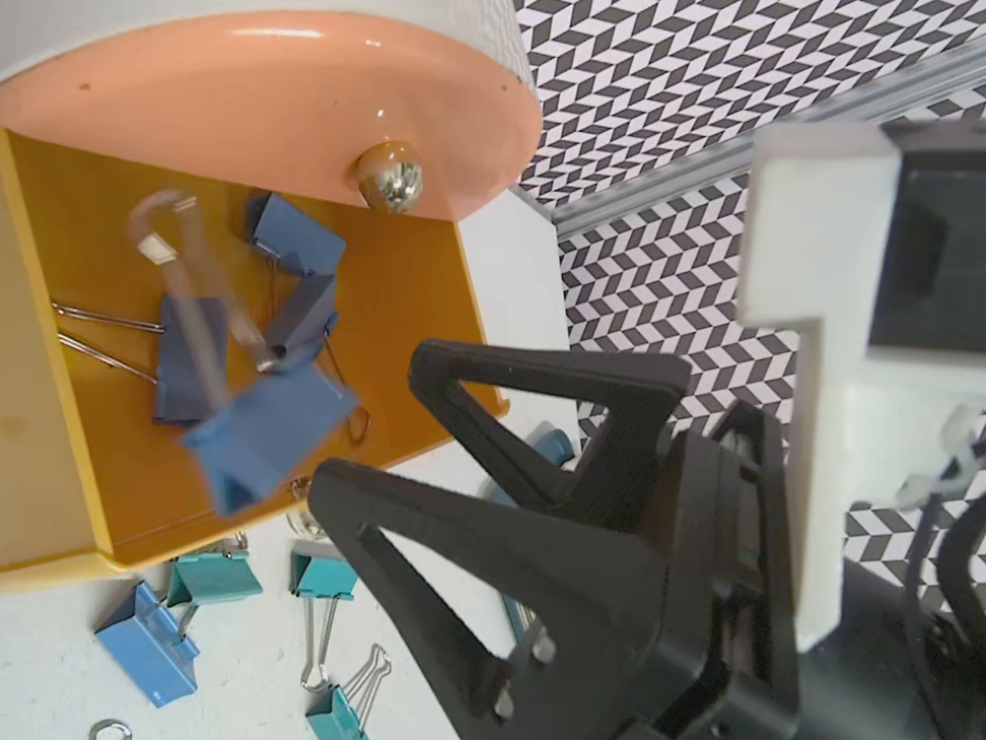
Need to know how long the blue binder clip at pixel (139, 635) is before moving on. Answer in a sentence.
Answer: It comes to about 58 mm.
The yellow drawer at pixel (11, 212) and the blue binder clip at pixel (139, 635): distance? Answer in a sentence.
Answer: It comes to 231 mm.
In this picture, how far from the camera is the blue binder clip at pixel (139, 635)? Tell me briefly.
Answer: Approximately 334 mm.
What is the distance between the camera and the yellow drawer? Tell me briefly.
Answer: About 166 mm.
